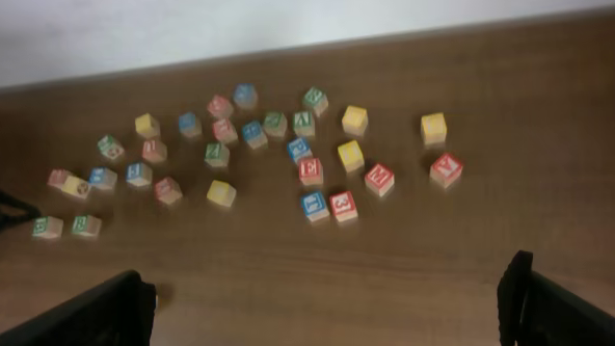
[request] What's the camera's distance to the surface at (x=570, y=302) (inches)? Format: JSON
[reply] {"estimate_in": 2.8}
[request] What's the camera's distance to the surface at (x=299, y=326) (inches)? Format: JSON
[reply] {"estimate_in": 17.8}
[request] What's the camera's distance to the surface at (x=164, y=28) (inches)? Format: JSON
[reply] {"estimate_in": 24.8}
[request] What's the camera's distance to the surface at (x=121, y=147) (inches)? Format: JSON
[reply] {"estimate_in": 25.7}
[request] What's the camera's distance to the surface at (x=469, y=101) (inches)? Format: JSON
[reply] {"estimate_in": 20.3}
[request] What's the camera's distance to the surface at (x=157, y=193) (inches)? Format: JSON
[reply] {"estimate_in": 22.0}
